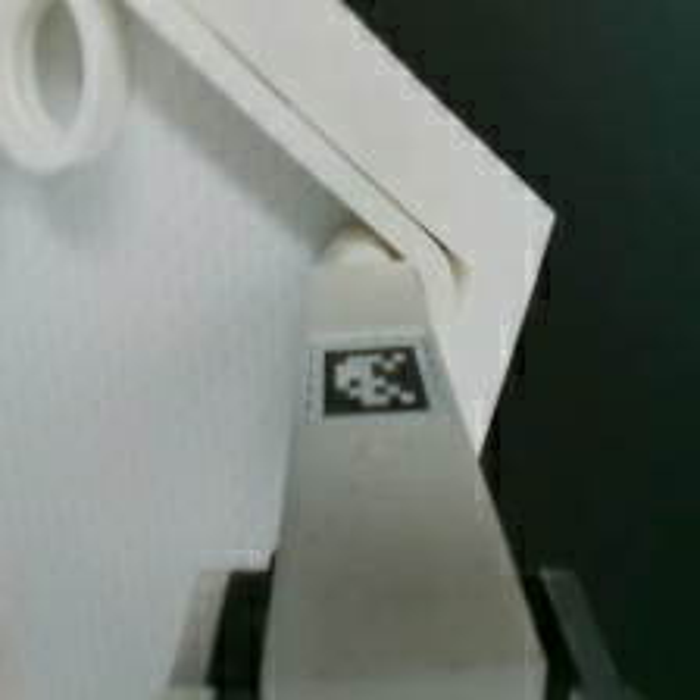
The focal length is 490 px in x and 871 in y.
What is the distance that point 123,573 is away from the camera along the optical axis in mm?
188

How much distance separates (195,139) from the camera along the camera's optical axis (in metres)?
0.169

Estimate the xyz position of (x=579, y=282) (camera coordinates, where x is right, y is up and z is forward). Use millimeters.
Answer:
(87, 13, 191)

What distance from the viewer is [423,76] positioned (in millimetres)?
175

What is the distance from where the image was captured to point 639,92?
7.19 inches

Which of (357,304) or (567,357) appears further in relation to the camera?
(567,357)

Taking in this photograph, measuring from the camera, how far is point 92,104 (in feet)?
0.461

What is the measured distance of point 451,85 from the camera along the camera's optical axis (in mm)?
176

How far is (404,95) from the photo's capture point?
147 mm

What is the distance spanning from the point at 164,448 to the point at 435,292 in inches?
4.12

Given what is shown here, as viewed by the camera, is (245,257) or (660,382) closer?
(245,257)

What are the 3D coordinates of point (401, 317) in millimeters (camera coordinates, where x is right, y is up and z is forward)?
(11, 4, 114)

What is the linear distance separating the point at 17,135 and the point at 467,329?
13.9cm

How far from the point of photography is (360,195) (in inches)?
5.93

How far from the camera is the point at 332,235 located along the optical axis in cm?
17.7

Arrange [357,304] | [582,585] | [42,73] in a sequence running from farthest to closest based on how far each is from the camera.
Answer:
[582,585] → [42,73] → [357,304]

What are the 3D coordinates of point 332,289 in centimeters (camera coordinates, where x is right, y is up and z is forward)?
(-0.6, 0.8, 12.4)

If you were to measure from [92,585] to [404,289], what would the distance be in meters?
0.142

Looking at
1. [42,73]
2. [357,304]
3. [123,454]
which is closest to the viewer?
[357,304]

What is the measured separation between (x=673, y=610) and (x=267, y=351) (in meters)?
0.186

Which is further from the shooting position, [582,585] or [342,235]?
[582,585]

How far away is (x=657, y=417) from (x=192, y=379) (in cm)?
18.4

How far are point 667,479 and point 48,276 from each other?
0.797ft
